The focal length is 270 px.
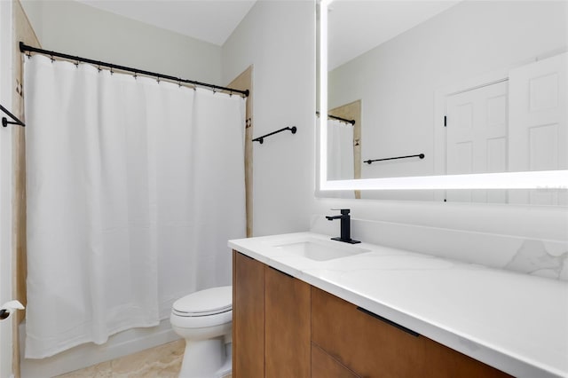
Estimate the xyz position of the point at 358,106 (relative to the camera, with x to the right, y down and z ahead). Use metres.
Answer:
(0.36, -0.39, 1.31)

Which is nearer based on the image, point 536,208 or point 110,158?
point 536,208

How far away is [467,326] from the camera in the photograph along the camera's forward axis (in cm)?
45

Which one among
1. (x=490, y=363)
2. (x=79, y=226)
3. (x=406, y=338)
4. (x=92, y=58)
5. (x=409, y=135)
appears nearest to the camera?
(x=490, y=363)

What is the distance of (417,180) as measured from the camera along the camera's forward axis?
104cm

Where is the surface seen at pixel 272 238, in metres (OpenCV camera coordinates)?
(-0.05, 0.24, 1.31)

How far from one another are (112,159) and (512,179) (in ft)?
6.65

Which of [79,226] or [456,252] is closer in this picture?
[456,252]

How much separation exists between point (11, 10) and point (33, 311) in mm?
1570

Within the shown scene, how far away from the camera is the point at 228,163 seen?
7.17 ft

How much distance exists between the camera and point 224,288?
174cm

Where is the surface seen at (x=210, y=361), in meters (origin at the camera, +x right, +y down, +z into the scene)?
(-0.41, 0.96, 1.52)

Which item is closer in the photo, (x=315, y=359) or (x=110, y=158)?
(x=315, y=359)

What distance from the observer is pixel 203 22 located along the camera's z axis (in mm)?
2295

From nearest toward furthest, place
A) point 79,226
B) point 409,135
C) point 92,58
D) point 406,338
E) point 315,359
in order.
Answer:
1. point 406,338
2. point 315,359
3. point 409,135
4. point 79,226
5. point 92,58

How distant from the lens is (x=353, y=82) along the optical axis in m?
1.35

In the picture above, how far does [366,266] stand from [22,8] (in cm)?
220

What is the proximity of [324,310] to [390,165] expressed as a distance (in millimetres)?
690

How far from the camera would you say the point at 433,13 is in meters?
1.01

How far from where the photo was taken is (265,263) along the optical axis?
3.15 feet

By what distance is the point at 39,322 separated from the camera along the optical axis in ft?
5.03

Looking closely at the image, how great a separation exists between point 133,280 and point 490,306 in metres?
1.97

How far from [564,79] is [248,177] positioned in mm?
1832
